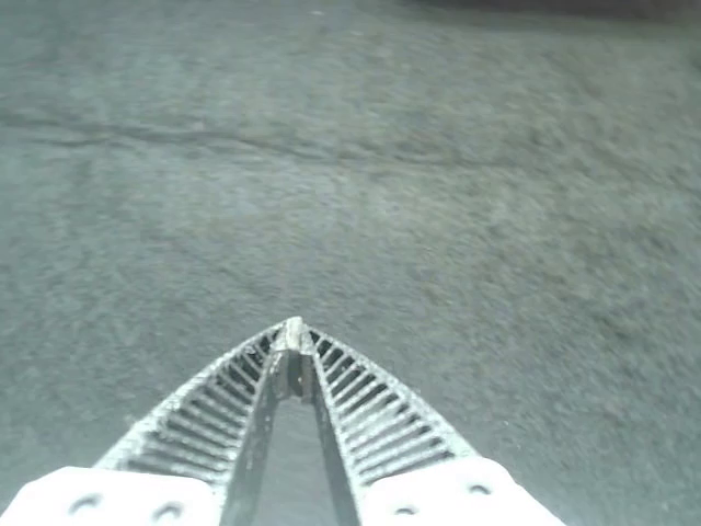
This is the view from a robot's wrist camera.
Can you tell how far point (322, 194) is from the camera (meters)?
The camera is 0.178 m from point (322, 194).

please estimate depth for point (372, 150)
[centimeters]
Depth: 18.6 cm.

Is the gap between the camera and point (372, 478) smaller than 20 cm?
yep

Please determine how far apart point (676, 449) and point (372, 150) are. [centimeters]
I get 14.2 cm.

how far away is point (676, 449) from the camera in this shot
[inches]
I'd say 6.2 in.

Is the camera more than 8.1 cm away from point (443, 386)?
yep

